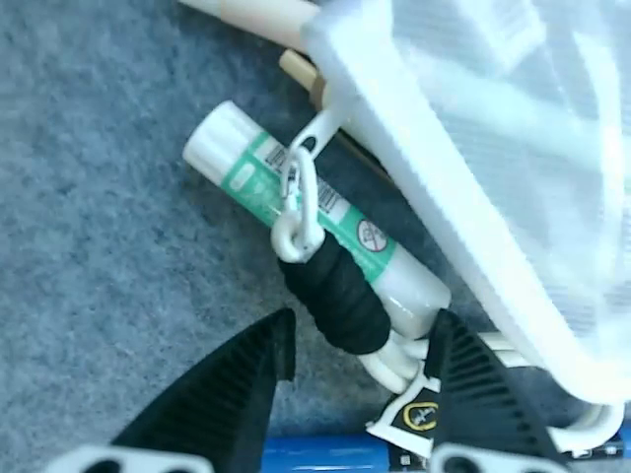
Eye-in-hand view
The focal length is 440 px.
Comparing how far pixel (492, 373) and pixel (181, 249) are from the camera, the farther is pixel (181, 249).
From the viewpoint of this photo, pixel (411, 130) is 9.7 cm away.
Looking through the camera, pixel (15, 249) is about 13.0 cm away.
The estimated depth of the glue stick @ (345, 229) from the camera is 11.6 cm.
Pixel (22, 320) lies at roughly 13.3 cm from the camera.
A straight line from the glue stick @ (345, 229) to pixel (22, 320) would be 10.1 cm long.
